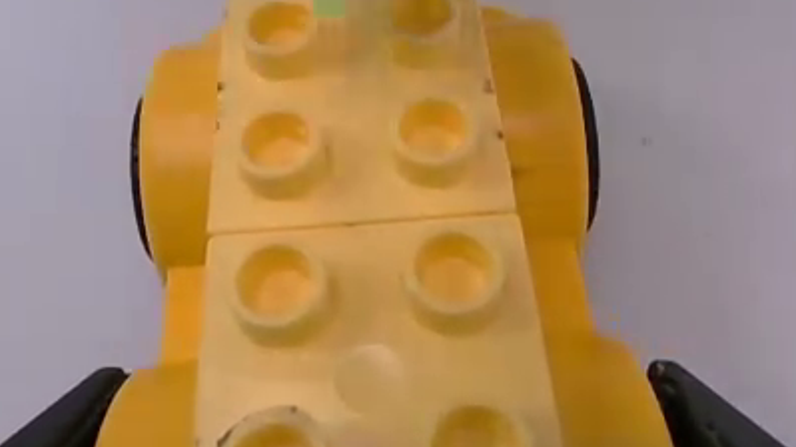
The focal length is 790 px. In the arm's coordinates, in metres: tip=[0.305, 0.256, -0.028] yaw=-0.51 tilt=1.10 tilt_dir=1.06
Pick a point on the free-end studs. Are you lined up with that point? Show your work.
Free-end studs: pixel (282, 146)
Spot straight below the gripper: (385, 409)
Offset right in the image ≈ -0.009 m
Offset up in the image ≈ 0.019 m
Image right, in the arm's axes = (cos(yaw), sin(yaw)) = (cos(-0.51), sin(-0.51)) = (0.873, -0.488)
Image up, in the arm's axes = (-sin(yaw), cos(yaw)) = (0.488, 0.873)
Move = offset right * image right + offset up * image up = -0.009 * (0.873, -0.488) + 0.019 * (0.488, 0.873) = (0.001, 0.021) m
Goal = tip + move = (0.305, 0.256) + (0.001, 0.021) = (0.306, 0.277) m
Distance to move = sqrt(0.001^2 + 0.021^2) = 0.021 m
Lined up (within 0.02 m)? 0.021 >= 0.02, so no
